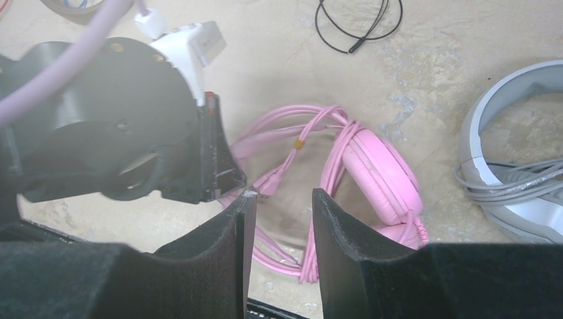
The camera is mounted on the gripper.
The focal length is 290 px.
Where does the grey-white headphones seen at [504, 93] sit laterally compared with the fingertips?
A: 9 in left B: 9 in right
B
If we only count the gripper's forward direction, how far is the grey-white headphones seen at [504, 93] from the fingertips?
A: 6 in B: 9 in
A
